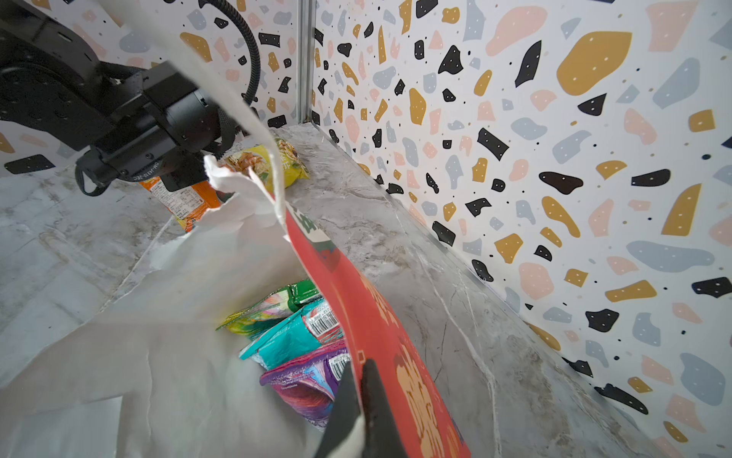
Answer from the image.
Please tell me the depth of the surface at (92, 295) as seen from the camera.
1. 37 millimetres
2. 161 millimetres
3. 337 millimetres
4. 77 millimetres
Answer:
3.
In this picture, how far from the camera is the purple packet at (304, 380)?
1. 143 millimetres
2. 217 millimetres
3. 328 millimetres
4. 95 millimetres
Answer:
2.
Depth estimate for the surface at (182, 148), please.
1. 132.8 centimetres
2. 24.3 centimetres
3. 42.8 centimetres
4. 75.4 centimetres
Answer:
2.
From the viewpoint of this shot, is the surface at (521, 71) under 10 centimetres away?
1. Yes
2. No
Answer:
2.
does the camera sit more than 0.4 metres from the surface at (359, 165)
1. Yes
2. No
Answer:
1.
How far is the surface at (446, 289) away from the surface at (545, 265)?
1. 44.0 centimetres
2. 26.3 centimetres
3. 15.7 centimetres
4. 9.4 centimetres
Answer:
3.
